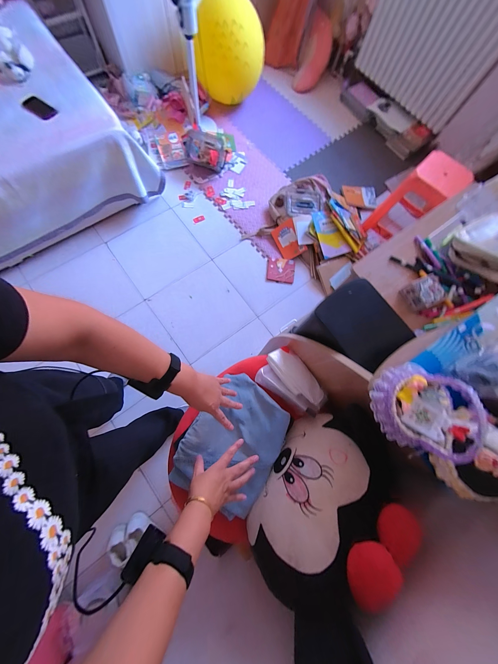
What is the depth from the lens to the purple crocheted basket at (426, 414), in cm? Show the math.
Opposite edges: (369, 390), (497, 438)
Physical size parallel to the image plane ≈ 21.6 cm
Size in pixels = sqrt((497 - 369)^2 + (438 - 390)^2) = 137 px
Focal length ≈ 220 px
Depth = focal length * physical size / size in pixels = 220 * 21.6 / 137 = 34.7 cm
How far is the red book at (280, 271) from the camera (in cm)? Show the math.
Opposite edges: (266, 271), (294, 271)
Physical size parallel to the image plane ≈ 19.4 cm
Size in pixels = 294 - 266 = 28 px
Depth = focal length * physical size / size in pixels = 220 * 19.4 / 28 = 152.4 cm
